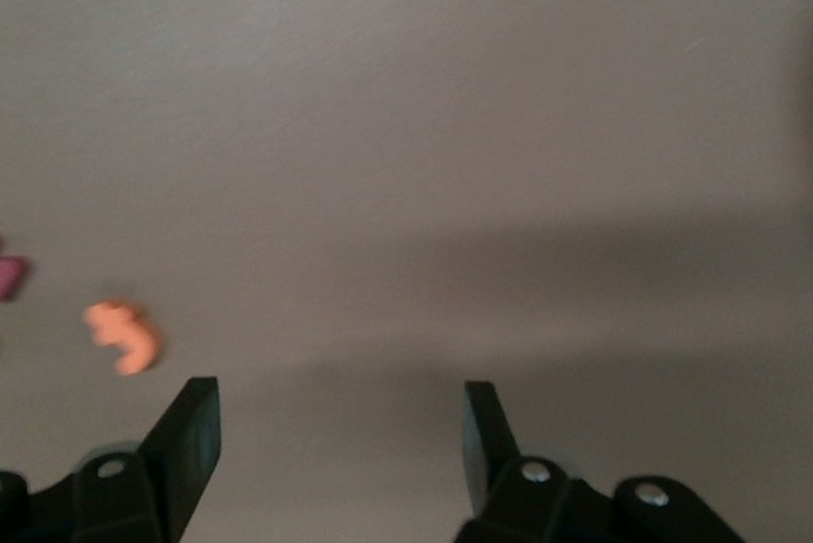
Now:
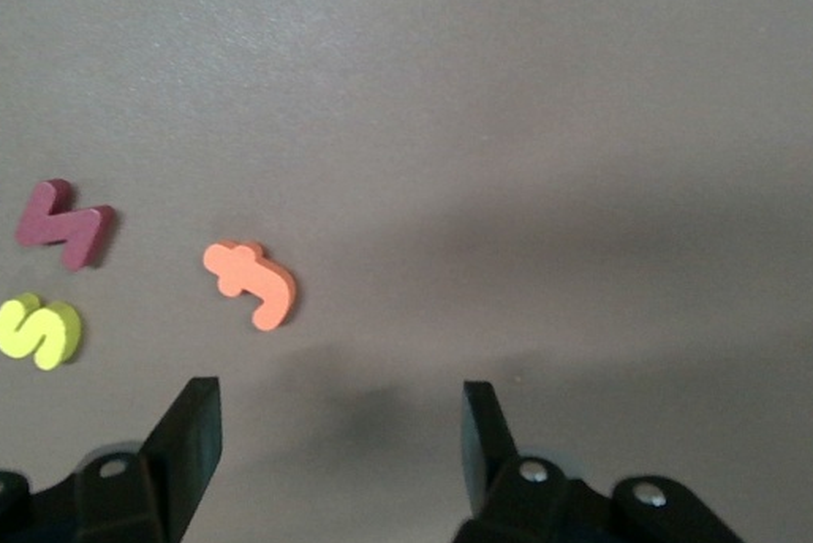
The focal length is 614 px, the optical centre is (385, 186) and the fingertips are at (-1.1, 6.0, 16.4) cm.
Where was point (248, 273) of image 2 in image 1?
[123, 329]
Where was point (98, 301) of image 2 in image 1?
[6, 329]
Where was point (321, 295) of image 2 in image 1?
[187, 347]
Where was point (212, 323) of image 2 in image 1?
[90, 361]
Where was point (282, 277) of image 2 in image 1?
[150, 335]
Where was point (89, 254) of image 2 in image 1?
[5, 292]
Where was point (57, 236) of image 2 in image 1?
out of view
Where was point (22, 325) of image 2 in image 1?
out of view
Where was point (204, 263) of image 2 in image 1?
[86, 319]
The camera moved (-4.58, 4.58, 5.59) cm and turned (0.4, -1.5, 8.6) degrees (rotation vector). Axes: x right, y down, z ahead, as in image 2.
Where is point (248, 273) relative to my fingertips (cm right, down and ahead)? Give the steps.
Same point in image 1: (123, 329)
Lens distortion: small
Corrected for the turn = (123, 329) rotated by (-0.4, 1.5, -8.6) degrees = (166, 368)
Parallax in y = 368 - 273 = 95 px
Pixels from centre = 368 - 186 = 182 px
Depth = (focal length * move down - pixels from centre * move ahead) / parallax = (614 * 4.58 - 182 * 5.59) / 95 = (2812.12 - 1017.38) / 95 = 1794.74 / 95 = 18.9 cm
Right of the camera = (x - centre x) * depth / focal length = (248 - 385) * 18.9 / 614 = -4.2 cm
Down from the camera = (y - centre y) * depth / focal length = (273 - 186) * 18.9 / 614 = 2.7 cm
From the fingertips = (right, down, depth) - fingertips = (-4.2, 2.7, 18.9) - (-1.1, 6.0, 16.4) = (-3.1, -3.3, 2.5) cm
Between the fingers? no
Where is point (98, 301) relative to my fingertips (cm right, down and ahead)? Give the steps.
Same point in image 1: (6, 329)
Lens distortion: small
Corrected for the turn = (6, 329) rotated by (-0.4, 1.5, -8.6) degrees = (53, 385)
Parallax in y = 385 - 301 = 84 px
Pixels from centre = 385 - 186 = 199 px
Depth = (focal length * move down - pixels from centre * move ahead) / parallax = (614 * 4.58 - 199 * 5.59) / 84 = (2812.12 - 1112.41) / 84 = 1699.71 / 84 = 20.2 cm
Right of the camera = (x - centre x) * depth / focal length = (98 - 385) * 20.2 / 614 = -9.4 cm
Down from the camera = (y - centre y) * depth / focal length = (301 - 186) * 20.2 / 614 = 3.8 cm
From the fingertips = (right, down, depth) - fingertips = (-9.4, 3.8, 20.2) - (-1.1, 6.0, 16.4) = (-8.3, -2.2, 3.8) cm
Between the fingers? no
